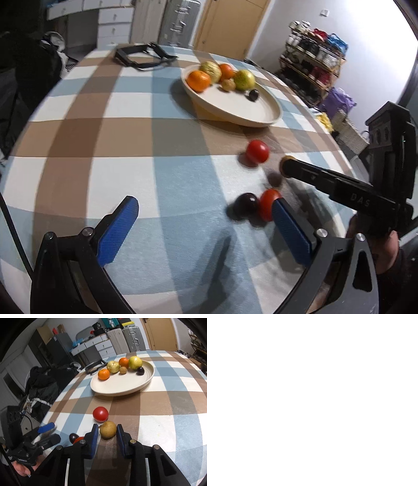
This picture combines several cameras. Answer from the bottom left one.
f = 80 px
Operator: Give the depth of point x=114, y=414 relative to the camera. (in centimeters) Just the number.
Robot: 16.2
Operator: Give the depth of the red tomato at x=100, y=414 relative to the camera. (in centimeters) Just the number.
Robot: 14.6
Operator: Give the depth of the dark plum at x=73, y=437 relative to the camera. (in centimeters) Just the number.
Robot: 13.8
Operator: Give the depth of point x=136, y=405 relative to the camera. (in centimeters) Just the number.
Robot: 15.4
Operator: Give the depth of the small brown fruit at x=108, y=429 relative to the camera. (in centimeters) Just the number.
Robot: 11.6
